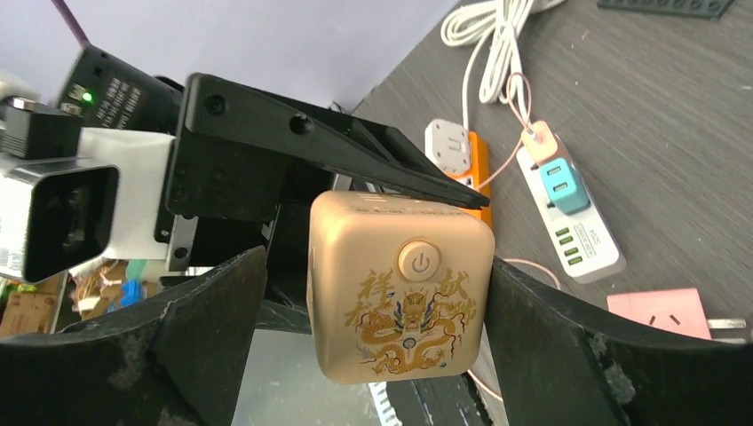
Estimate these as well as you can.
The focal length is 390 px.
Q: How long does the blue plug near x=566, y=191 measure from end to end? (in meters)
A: Roughly 0.052 metres
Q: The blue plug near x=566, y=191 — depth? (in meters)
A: Roughly 0.341 metres
